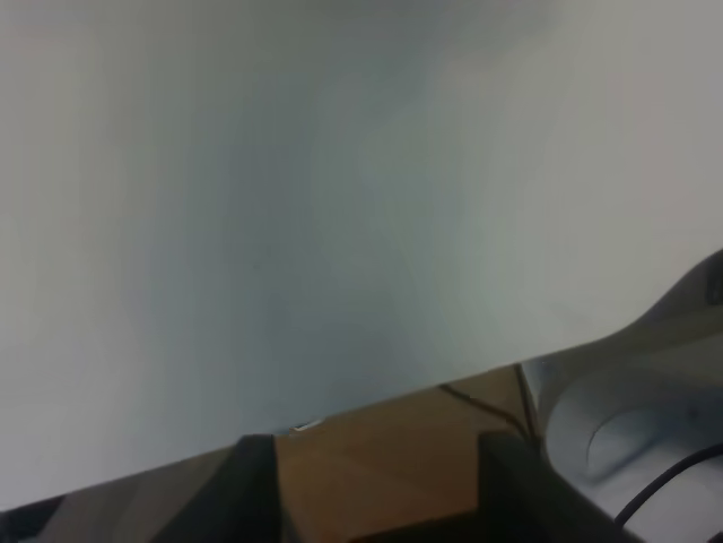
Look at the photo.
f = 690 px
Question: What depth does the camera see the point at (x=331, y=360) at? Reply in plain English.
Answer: 0.299 m.

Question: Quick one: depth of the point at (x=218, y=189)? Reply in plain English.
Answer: Approximately 0.281 m.

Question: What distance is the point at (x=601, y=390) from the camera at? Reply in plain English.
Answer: That's 0.505 m.

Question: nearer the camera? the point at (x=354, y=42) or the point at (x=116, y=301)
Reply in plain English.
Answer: The point at (x=354, y=42) is nearer the lens.

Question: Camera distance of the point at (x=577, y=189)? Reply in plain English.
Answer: Roughly 0.262 m.

